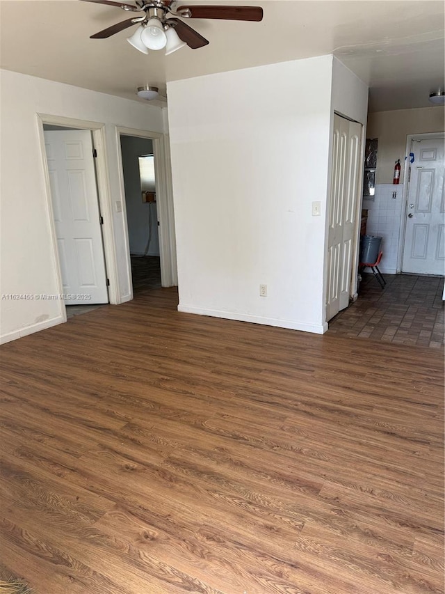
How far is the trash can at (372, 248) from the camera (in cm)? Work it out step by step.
Edges: (370, 235), (370, 264)
True span: about 39.2 cm
Span in pixels = 264 - 235 = 29 px
Focal length: about 410 px
Depth = focal length * true span / span in pixels = 410 * 39.2 / 29 = 554.2 cm
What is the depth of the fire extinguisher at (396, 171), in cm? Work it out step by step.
Edges: (398, 159), (395, 184)
True span: about 39.1 cm
Span in pixels = sqrt((398 - 395)^2 + (184 - 159)^2) = 25 px
Depth = focal length * true span / span in pixels = 410 * 39.1 / 25 = 641.2 cm
